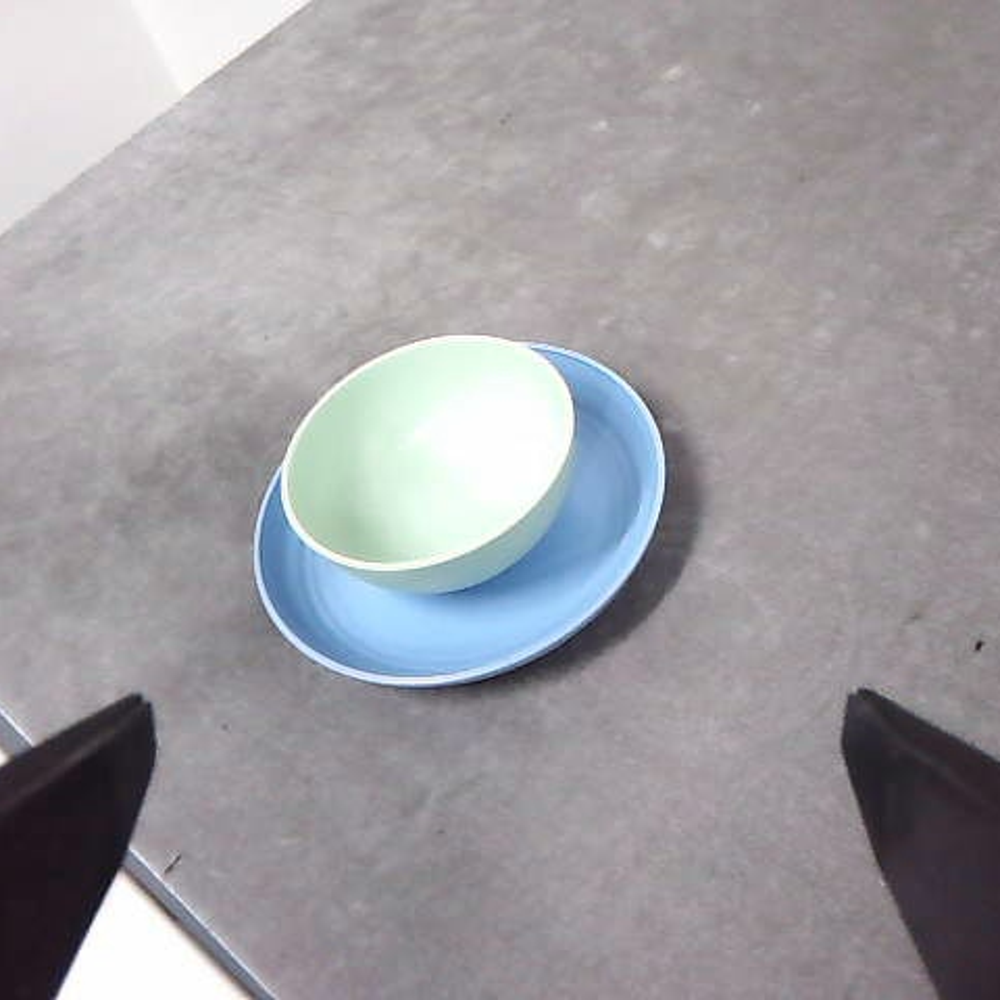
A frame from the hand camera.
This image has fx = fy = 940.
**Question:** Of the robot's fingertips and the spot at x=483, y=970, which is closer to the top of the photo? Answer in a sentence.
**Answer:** The robot's fingertips are nearer the top of the photo than the spot at x=483, y=970.

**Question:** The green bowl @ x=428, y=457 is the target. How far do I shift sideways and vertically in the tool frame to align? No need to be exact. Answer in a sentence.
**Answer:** It's 4 centimetres to the left and 8 centimetres down in the gripper's frame.

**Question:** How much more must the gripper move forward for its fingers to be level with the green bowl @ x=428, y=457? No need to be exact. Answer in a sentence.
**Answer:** The approach-axis offset between the TCP and the green bowl @ x=428, y=457 is 34 centimetres.

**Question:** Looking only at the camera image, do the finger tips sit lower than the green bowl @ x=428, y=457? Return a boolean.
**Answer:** True.

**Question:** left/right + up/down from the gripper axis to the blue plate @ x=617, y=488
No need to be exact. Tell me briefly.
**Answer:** It's 6 centimetres to the right and 8 centimetres down.

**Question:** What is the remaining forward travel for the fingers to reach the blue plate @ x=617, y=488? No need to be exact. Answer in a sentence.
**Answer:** The approach-axis offset between the TCP and the blue plate @ x=617, y=488 is 31 centimetres.

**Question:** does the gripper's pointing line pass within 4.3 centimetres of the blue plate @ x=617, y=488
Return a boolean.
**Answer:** false

